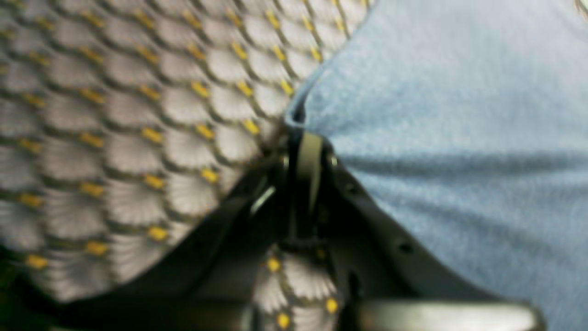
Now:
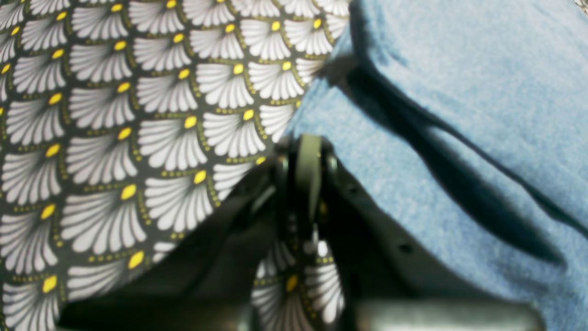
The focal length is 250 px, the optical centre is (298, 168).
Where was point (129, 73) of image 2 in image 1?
out of view
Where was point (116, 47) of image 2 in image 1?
out of view
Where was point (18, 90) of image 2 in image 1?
out of view
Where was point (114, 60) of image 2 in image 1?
out of view
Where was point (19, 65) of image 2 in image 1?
out of view
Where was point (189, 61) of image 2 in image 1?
out of view
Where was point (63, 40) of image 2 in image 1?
out of view
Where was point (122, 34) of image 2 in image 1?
out of view
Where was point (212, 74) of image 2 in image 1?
out of view
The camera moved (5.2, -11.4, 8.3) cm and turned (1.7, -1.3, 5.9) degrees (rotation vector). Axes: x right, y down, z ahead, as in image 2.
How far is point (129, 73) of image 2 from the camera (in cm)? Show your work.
In image 1: out of view, so can't triangulate
Depth ~ 12.5 cm
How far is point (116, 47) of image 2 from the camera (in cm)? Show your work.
In image 1: out of view, so can't triangulate
Depth ~ 12.9 cm
